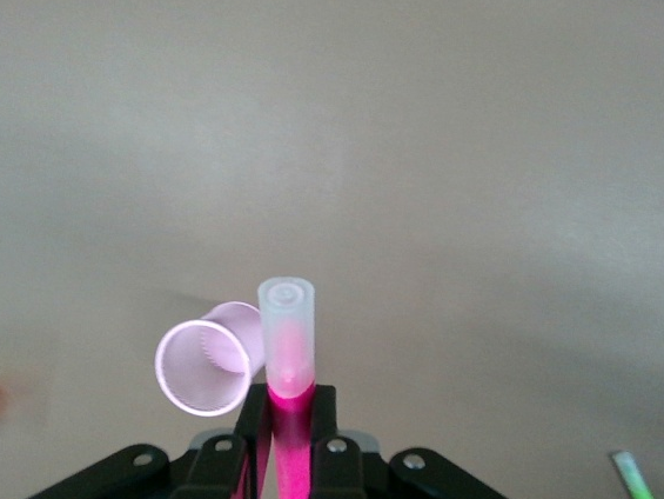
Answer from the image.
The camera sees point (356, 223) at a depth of 46.9 cm.
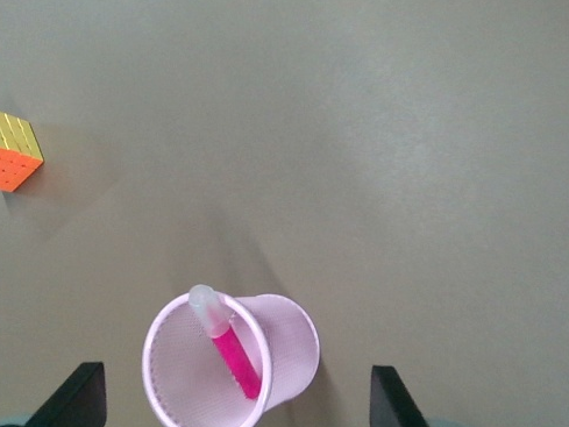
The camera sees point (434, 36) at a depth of 33.5 cm.
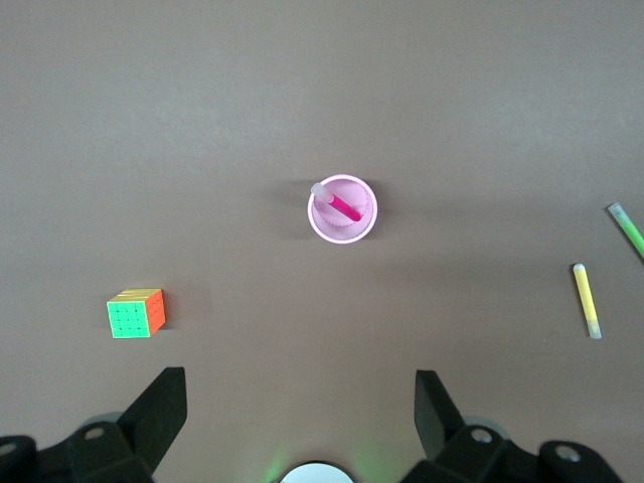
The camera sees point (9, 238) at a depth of 62.1 cm.
